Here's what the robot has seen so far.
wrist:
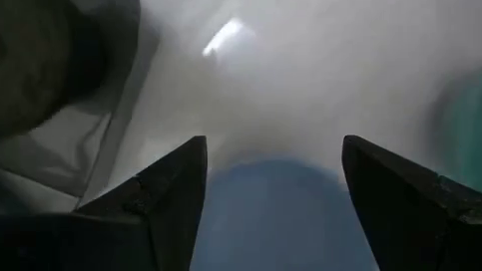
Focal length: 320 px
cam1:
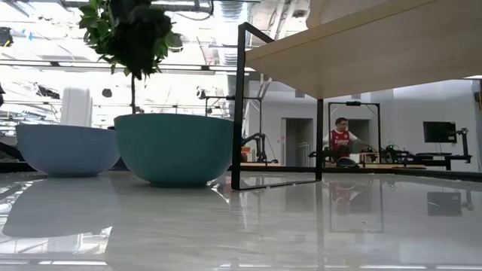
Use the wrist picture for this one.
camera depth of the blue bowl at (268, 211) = 28.5 centimetres
